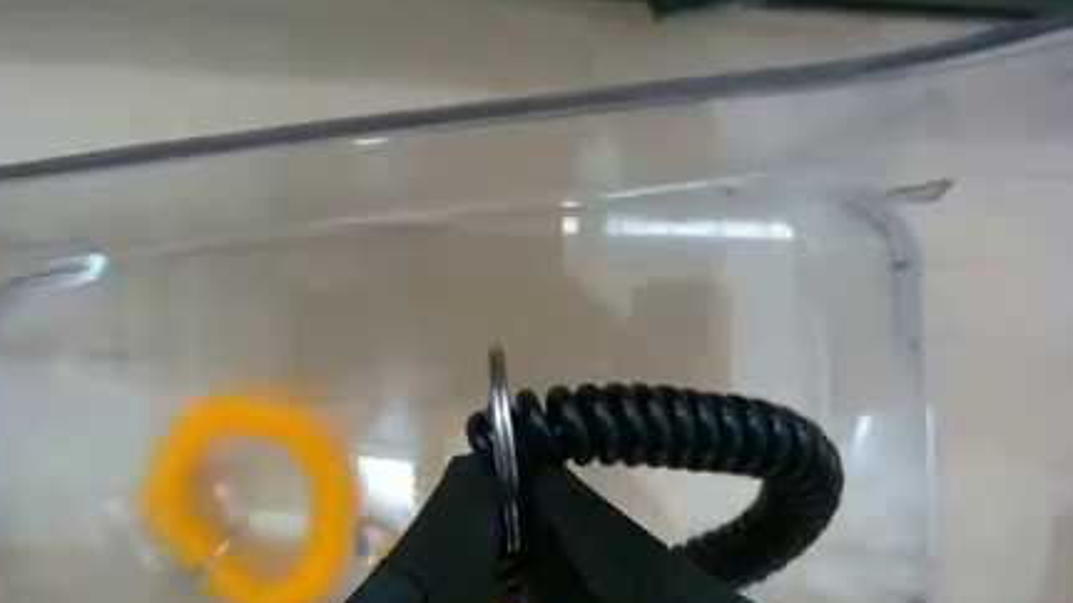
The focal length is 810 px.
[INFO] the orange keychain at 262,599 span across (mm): 56
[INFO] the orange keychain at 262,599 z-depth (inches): 8
